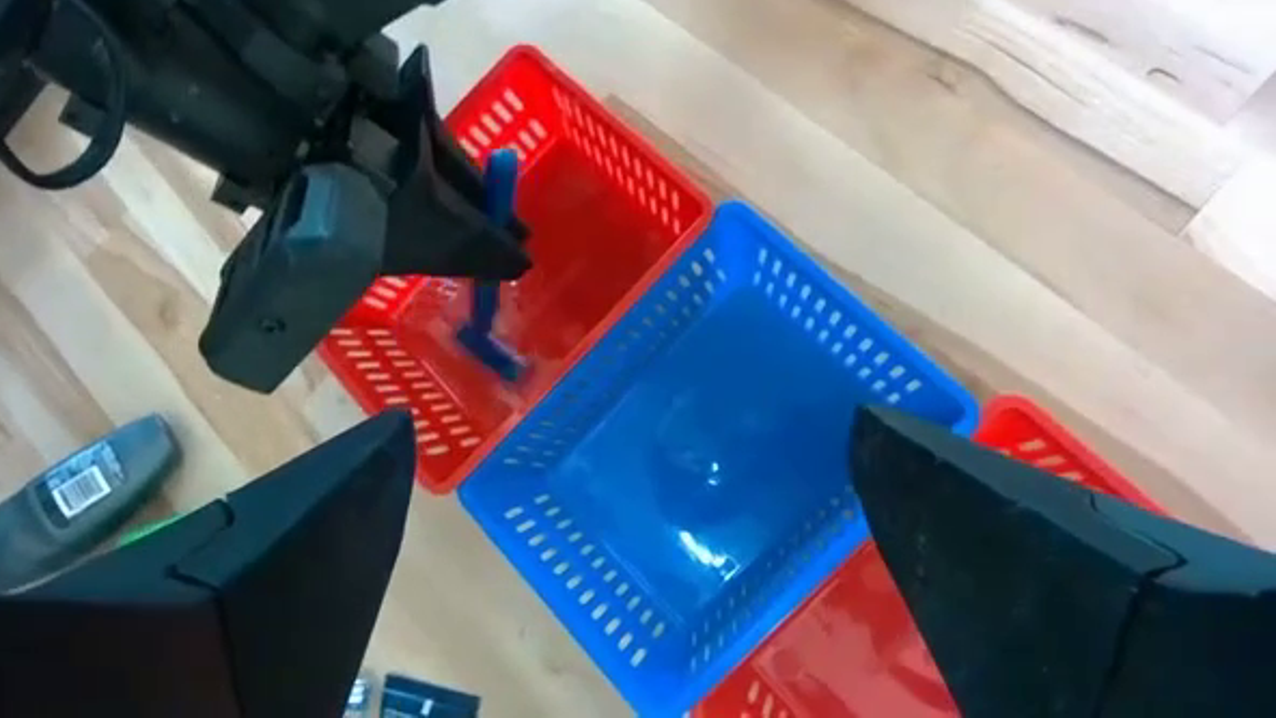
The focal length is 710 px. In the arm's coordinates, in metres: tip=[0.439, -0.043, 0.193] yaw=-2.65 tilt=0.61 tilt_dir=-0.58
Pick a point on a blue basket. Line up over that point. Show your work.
Blue basket: at (660, 494)
Where the gripper would land: (756, 447)
Error right in the picture ≈ -0.040 m
Error up in the picture ≈ -0.020 m
Picture right, in the arm's axes = (cos(yaw), sin(yaw)) = (cos(-2.65), sin(-2.65)) = (-0.882, -0.472)
Picture up, in the arm's axes = (-sin(yaw), cos(yaw)) = (0.472, -0.882)
Move = error right × picture right + error up × picture up = -0.040 × (-0.882, -0.472) + (-0.020) × (0.472, -0.882) = (0.026, 0.037) m
Target = tip + move = (0.439, -0.043) + (0.026, 0.037) = (0.465, -0.006) m
Length of the move = √(0.026² + 0.037²) = 0.045 m
Lined up before the move (within 0.02 m)? 0.045 ≥ 0.02, so no
